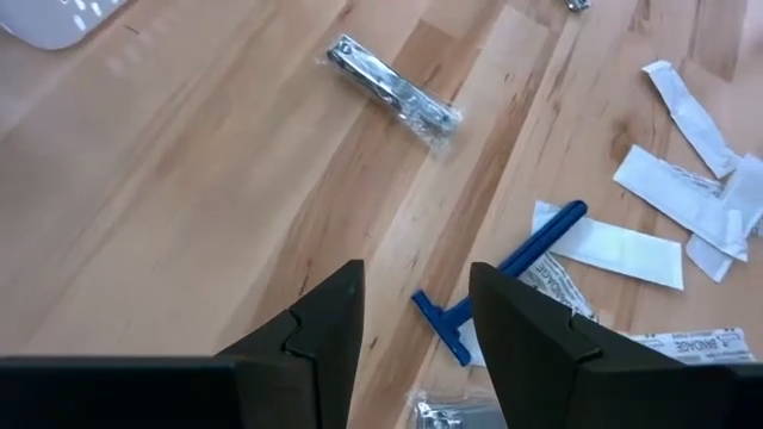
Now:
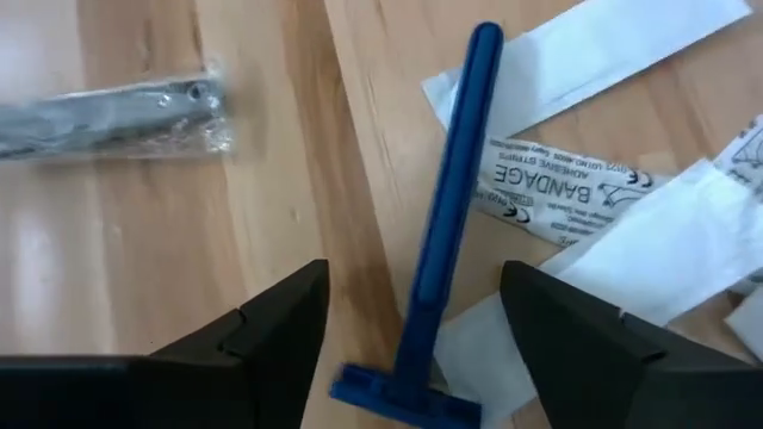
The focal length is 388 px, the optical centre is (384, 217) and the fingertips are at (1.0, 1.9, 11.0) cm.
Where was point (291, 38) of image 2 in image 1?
[496, 131]
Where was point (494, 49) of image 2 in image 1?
[577, 216]
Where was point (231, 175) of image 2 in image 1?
[427, 162]
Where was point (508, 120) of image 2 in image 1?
[560, 247]
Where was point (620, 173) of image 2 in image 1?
[587, 309]
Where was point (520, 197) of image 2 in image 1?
[542, 284]
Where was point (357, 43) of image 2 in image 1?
[521, 159]
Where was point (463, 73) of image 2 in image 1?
[557, 215]
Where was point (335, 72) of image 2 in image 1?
[503, 162]
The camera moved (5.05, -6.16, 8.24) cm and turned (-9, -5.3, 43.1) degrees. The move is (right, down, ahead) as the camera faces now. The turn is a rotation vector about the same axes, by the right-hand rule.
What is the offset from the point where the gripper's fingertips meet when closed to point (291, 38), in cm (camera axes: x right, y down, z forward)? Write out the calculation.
In image 1: (496, 131)
Lens distortion: small
Corrected for the turn = (496, 131) rotated by (9, 5.3, -43.1) degrees = (420, -6)
Disparity in x = 420 - 291 = 129 px
Pixels from centre = 420 - 384 = 36 px
Depth = (focal length × move right - pixels from centre × move ahead) / disparity = (388 × 5.05 - 36 × 8.24) / 129 = (1959.4 - 296.64) / 129 = 1662.76 / 129 = 12.9 cm
Right of the camera = (x - centre x) × depth / focal length = (291 - 384) × 12.9 / 388 = -3.1 cm
Down from the camera = (y - centre y) × depth / focal length = (38 - 217) × 12.9 / 388 = -6.0 cm
From the fingertips = (right, down, depth) - fingertips = (-3.1, -6.0, 12.9) - (1.0, 1.9, 11.0) = (-4.1, -7.9, 1.9) cm
Between the fingers? no
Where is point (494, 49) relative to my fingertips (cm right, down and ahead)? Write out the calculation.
In image 1: (577, 216)
Lens distortion: small
Corrected for the turn = (577, 216) rotated by (9, 5.3, -43.1) degrees = (548, 0)
Disparity in x = 548 - 494 = 54 px
Pixels from centre = 548 - 384 = 164 px
Depth = (focal length × move right - pixels from centre × move ahead) / disparity = (388 × 5.05 - 164 × 8.24) / 54 = (1959.4 - 1351.36) / 54 = 608.04 / 54 = 11.3 cm
Right of the camera = (x - centre x) × depth / focal length = (494 - 384) × 11.3 / 388 = 3.2 cm
Down from the camera = (y - centre y) × depth / focal length = (49 - 217) × 11.3 / 388 = -4.9 cm
From the fingertips = (right, down, depth) - fingertips = (3.2, -4.9, 11.3) - (1.0, 1.9, 11.0) = (2.2, -6.8, 0.3) cm
Between the fingers? no
